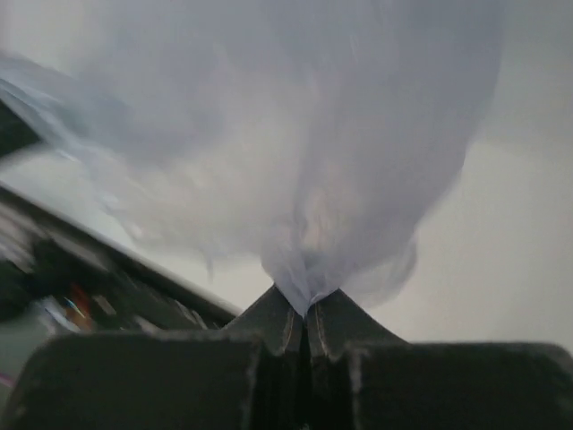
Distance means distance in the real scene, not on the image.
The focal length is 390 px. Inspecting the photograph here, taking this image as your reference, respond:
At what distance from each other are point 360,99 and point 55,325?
587mm

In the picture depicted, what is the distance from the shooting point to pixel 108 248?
0.563 meters

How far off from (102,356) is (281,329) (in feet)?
0.162

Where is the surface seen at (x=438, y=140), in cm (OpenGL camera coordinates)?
(13.5, 6.7, -33.6)

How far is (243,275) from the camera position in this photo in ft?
1.499

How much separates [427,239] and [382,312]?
0.086 meters

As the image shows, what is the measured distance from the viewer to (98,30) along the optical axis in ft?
1.748

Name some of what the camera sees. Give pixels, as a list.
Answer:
- film [320,134]

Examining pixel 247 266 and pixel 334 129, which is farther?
pixel 247 266

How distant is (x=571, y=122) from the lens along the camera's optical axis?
0.294m

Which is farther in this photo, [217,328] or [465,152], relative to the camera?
[217,328]

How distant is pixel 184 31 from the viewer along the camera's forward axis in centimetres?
45.5

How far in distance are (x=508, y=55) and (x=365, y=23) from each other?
0.414 feet

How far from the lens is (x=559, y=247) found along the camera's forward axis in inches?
11.99

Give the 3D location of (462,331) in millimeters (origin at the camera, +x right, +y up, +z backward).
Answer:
(163, -107, -346)

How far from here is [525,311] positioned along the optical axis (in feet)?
1.049

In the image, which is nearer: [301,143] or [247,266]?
[301,143]

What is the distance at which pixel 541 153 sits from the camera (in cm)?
30.6
